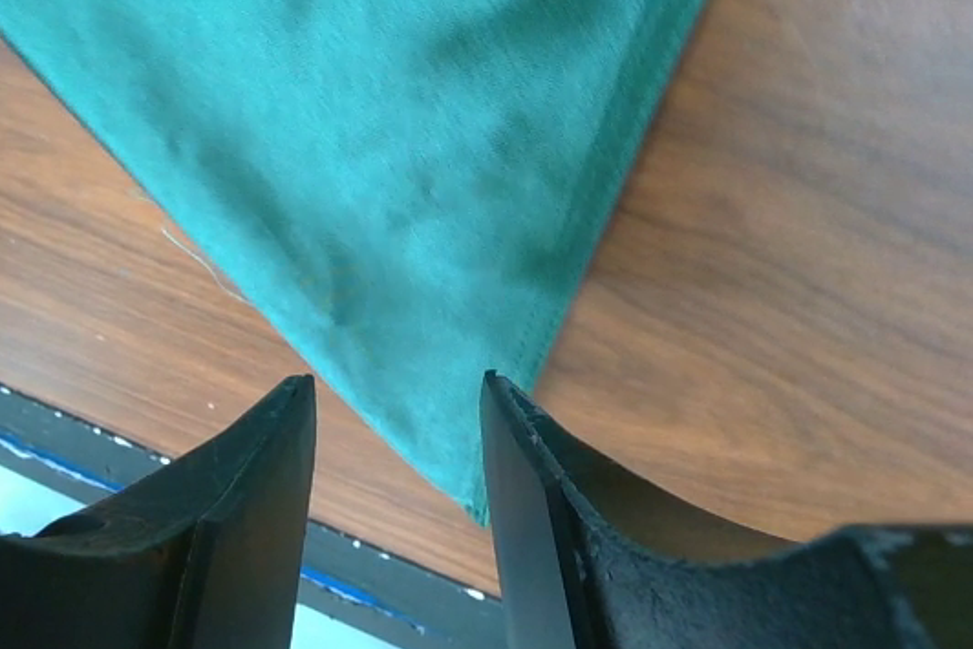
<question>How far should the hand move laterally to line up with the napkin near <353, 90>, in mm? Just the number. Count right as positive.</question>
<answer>-8</answer>
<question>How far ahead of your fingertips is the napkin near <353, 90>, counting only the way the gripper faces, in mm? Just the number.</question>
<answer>43</answer>
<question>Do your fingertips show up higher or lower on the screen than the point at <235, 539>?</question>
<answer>higher</answer>
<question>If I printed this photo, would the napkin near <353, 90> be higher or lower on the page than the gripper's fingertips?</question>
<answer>higher</answer>
